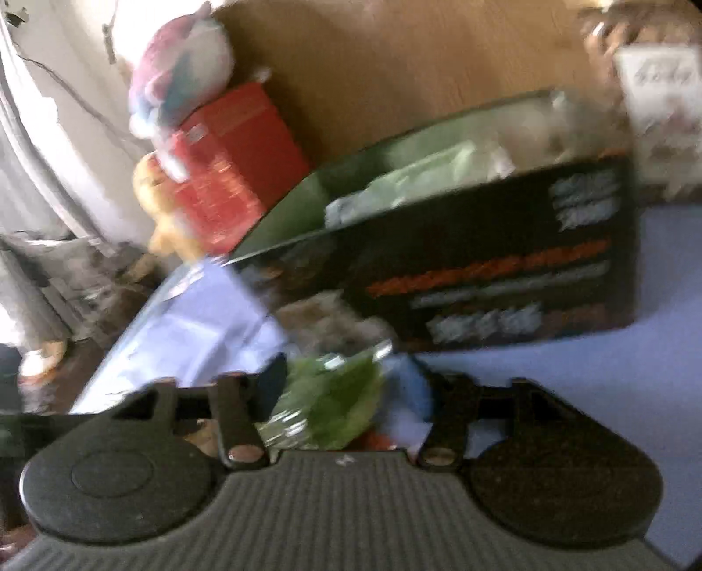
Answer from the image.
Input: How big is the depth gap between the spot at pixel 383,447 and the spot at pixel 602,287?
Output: 0.029 meters.
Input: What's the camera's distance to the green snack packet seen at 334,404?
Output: 0.150 meters.
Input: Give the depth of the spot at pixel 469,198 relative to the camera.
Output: 0.099 meters.
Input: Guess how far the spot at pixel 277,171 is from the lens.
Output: 0.350 meters.
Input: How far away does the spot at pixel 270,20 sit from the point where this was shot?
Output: 0.275 meters.
